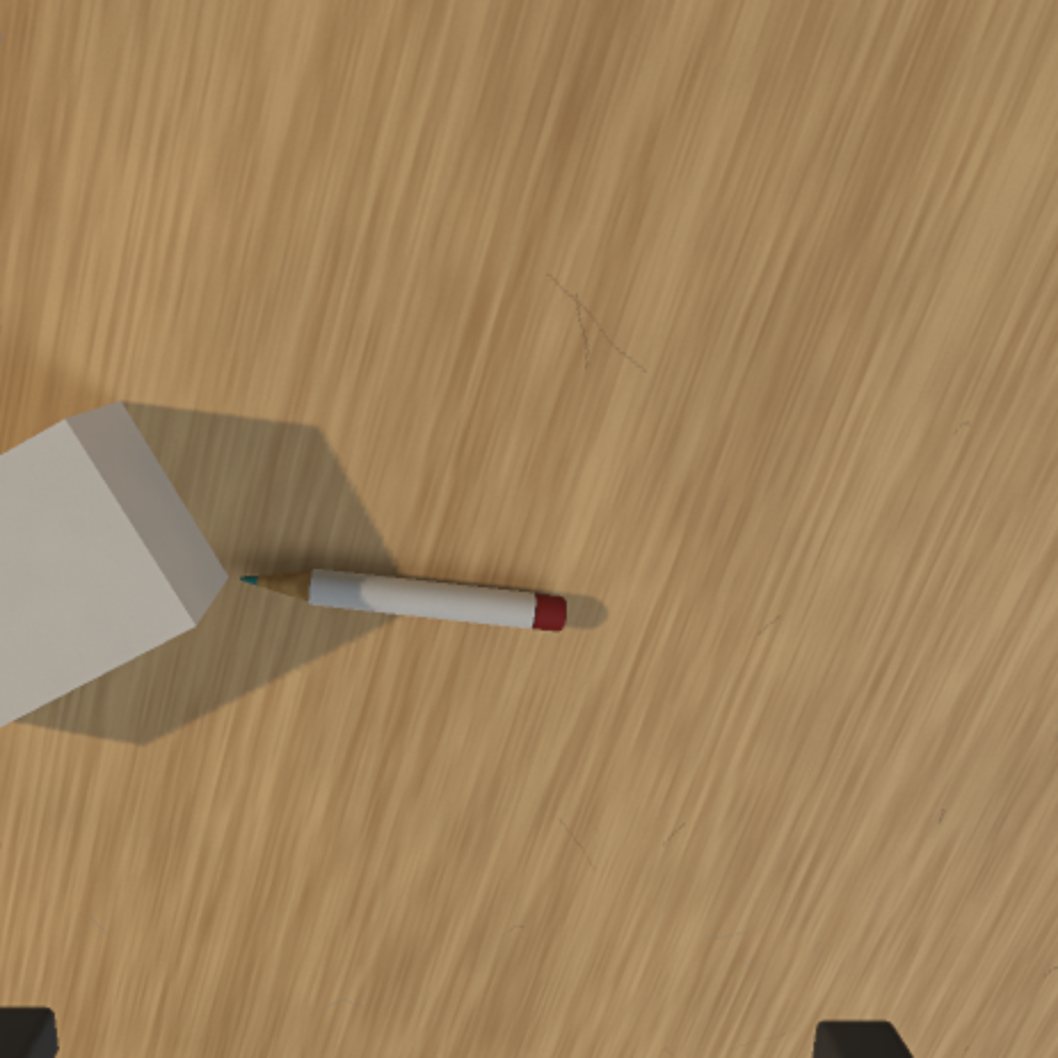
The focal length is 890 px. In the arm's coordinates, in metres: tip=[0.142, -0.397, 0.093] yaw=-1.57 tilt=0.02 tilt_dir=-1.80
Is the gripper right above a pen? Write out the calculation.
Pen: pixel (419, 597)
Spot straight below the gripper: (420, 609)
Gap right in the picture: about 0.000 m
Gap up in the picture: about 0.004 m
Picture right, in the arm's axes = (cos(yaw), sin(yaw)) = (cos(-1.57), sin(-1.57)) = (0.001, -1.000)
Picture up, in the arm's axes = (-sin(yaw), cos(yaw)) = (1.000, 0.001)
Move = gap right * picture right + gap up * picture up = 0.000 * (0.001, -1.000) + 0.004 * (1.000, 0.001) = (0.004, 0.000) m
Target = tip + move = (0.142, -0.397) + (0.004, 0.000) = (0.146, -0.397) m
Length of the move = sqrt(0.004^2 + 0.000^2) = 0.004 m
Lined up (within 0.02 m)? 0.004 < 0.02, so yes
